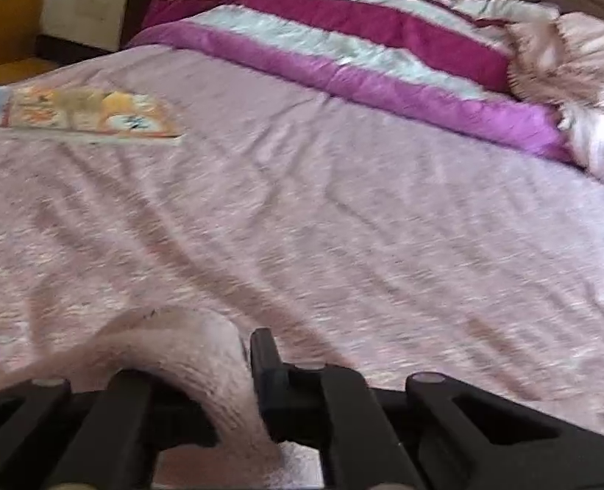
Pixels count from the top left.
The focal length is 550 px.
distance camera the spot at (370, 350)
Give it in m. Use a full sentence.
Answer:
The z-distance from the camera to the spot at (370, 350) is 0.382 m.
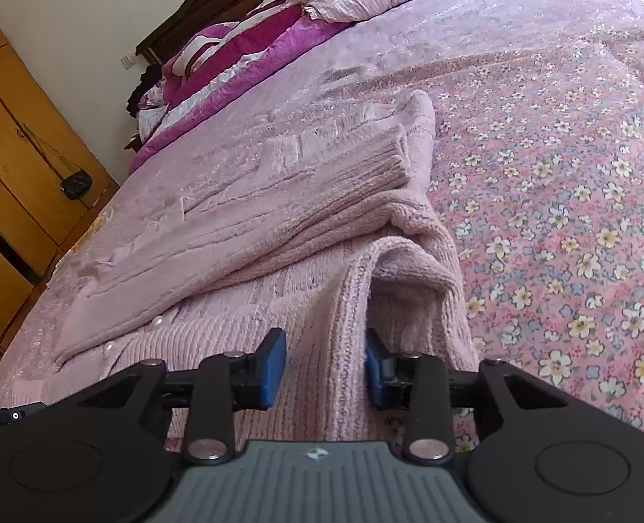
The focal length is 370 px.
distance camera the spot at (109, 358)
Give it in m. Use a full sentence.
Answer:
The z-distance from the camera to the spot at (109, 358) is 0.257 m.
